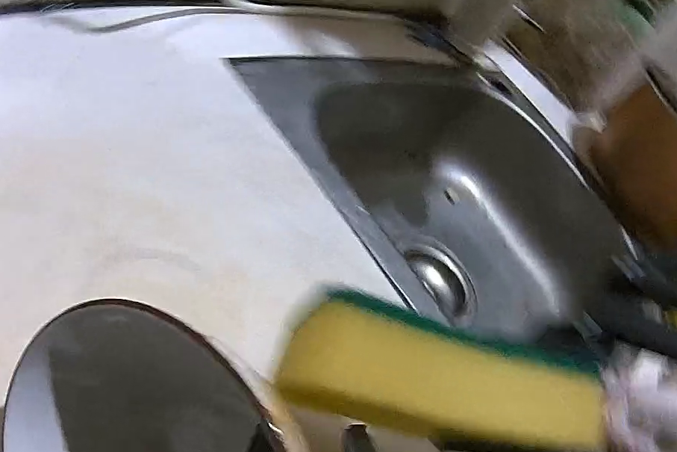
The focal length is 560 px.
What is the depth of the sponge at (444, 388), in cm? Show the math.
Actual span ≈ 3.3 cm
Edge pixels: (432, 438), (460, 331)
Apparent span = √((460 − 432)² + (438 − 331)²) = 111 px
Depth = focal length × actual span ÷ apparent span = 560 × 3.3 ÷ 111 = 16.6 cm
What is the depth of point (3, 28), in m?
0.291
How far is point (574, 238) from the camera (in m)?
0.598
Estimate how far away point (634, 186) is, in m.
0.562
